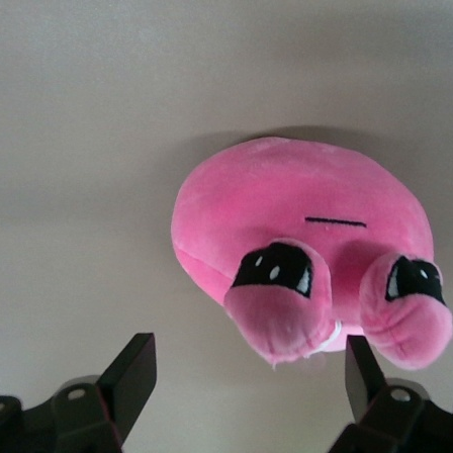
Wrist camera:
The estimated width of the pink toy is 16.6 cm.
